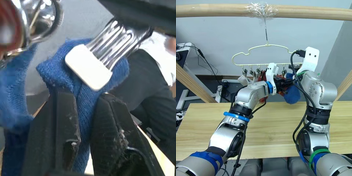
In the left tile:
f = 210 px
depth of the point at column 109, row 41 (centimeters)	8.6
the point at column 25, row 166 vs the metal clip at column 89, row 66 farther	metal clip at column 89, row 66
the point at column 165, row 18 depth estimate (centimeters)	7.7
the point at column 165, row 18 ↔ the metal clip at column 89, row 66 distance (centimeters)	3.3
